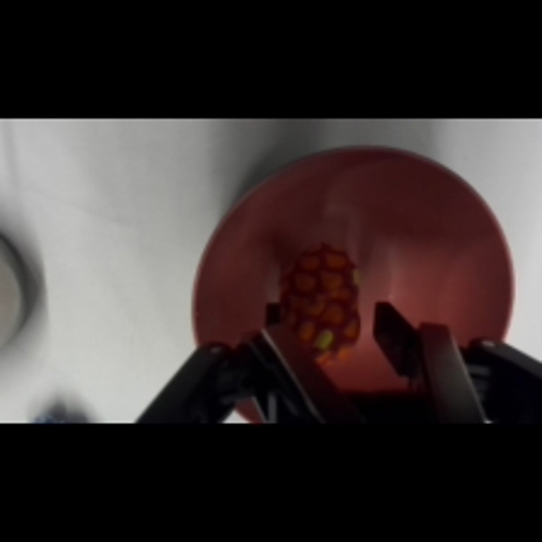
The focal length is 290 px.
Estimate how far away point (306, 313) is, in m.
0.128
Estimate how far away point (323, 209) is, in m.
0.199
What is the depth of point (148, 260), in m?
0.208
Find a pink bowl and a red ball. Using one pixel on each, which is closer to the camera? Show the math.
Pink bowl: pixel (460, 243), depth ≈ 17.6 cm
Red ball: pixel (323, 303), depth ≈ 12.8 cm
Comparison: 12.8 < 17.6
Closer: red ball
